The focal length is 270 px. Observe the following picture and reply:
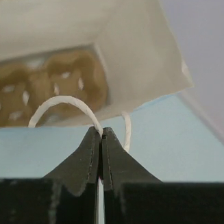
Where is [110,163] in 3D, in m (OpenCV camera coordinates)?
(-0.001, 0.018, 0.094)

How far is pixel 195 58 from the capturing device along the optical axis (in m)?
0.647

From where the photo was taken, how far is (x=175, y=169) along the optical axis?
24.24 inches

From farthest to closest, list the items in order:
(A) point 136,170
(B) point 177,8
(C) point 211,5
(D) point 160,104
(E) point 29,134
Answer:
(D) point 160,104
(B) point 177,8
(C) point 211,5
(E) point 29,134
(A) point 136,170

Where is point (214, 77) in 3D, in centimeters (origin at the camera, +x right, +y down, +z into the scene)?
(24.6, -8.4, 64.9)

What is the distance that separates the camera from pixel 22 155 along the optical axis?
34.3 cm

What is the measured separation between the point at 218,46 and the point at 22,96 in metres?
0.468

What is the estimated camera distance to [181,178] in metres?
0.615

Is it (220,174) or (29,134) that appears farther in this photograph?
(220,174)

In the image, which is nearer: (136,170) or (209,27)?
(136,170)

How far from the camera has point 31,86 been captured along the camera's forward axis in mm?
280

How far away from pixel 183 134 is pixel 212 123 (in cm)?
10.5

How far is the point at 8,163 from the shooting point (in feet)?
1.116

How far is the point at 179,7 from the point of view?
587 mm

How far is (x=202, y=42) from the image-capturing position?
60.9 cm

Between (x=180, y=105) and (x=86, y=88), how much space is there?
1.419 feet

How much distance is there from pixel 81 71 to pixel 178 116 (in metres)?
0.423
